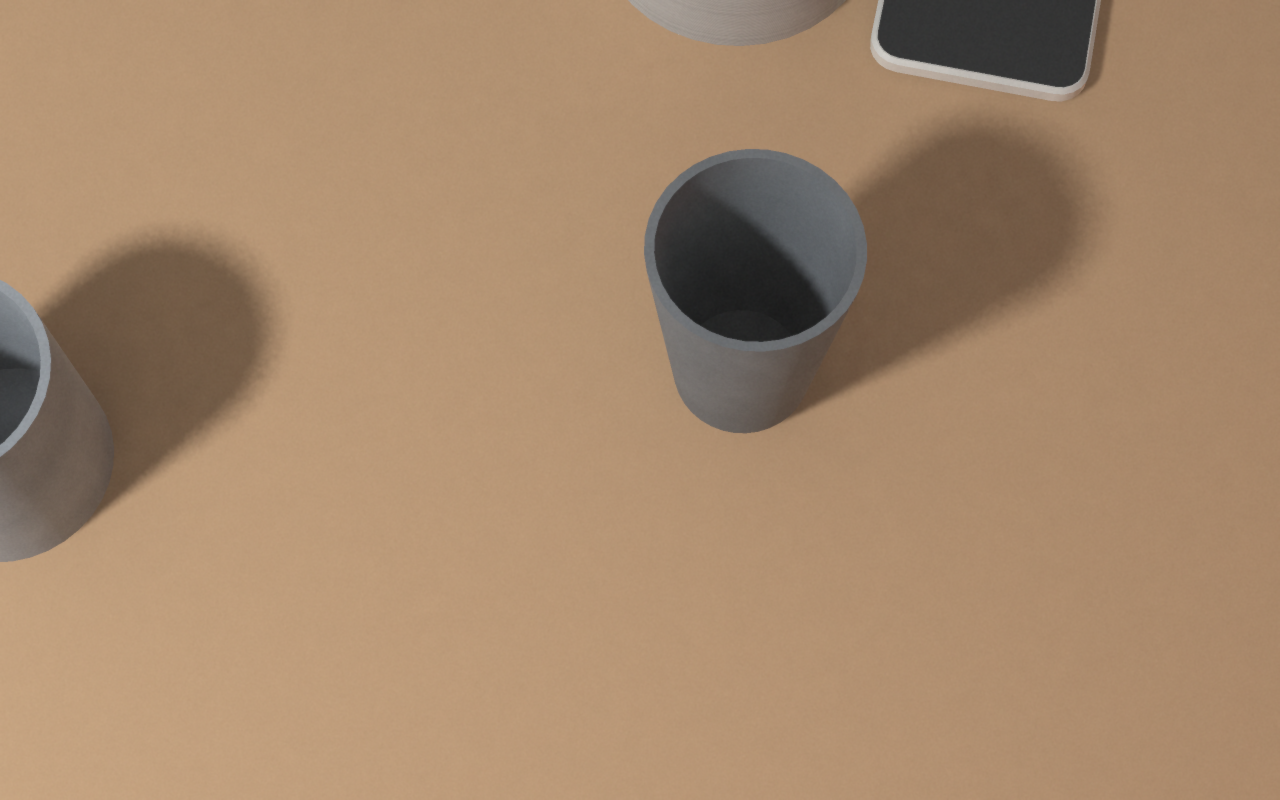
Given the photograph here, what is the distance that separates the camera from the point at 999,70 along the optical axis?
73.3cm

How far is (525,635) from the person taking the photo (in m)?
0.669

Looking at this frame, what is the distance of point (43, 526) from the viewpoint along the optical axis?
662mm

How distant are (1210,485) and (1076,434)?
0.046m

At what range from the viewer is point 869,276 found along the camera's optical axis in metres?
0.714

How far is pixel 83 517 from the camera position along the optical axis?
679 millimetres

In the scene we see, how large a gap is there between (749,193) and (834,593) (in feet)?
0.437

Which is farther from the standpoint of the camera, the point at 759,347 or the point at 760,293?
the point at 760,293

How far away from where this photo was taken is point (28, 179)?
0.728 metres

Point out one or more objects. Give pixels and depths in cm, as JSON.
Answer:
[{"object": "cup", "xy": [751, 282], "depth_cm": 68.8}]

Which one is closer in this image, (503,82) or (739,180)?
(739,180)

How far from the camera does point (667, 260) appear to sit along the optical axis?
640 mm

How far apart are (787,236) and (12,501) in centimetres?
25.2

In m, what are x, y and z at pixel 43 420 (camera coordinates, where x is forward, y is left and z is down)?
(0.618, 0.176, 0.006)

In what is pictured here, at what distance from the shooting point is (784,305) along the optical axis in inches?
27.24

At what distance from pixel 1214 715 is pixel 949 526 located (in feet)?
0.333

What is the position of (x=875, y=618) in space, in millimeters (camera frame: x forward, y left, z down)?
(671, -76, 70)

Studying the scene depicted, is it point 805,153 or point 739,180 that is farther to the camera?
point 805,153
